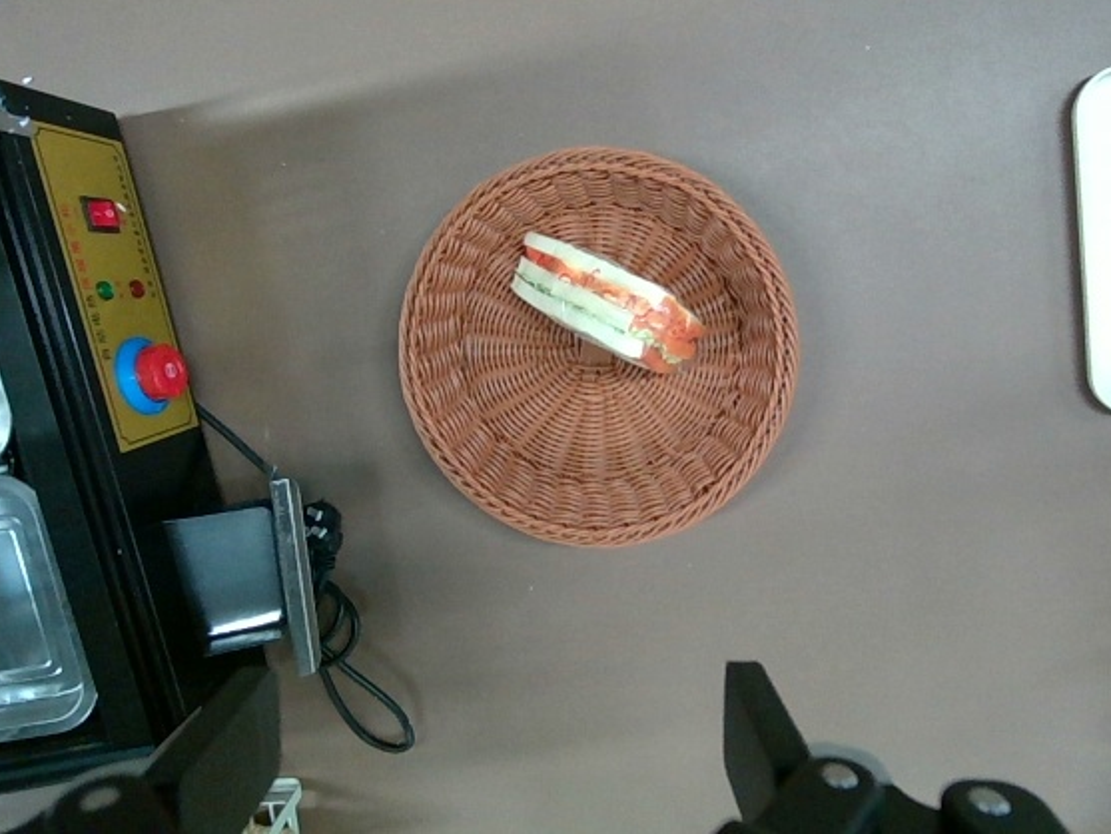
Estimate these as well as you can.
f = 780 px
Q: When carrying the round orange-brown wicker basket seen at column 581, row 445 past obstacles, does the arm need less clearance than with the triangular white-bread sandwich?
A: no
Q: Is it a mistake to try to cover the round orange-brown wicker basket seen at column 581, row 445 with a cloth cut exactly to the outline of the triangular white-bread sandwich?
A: yes
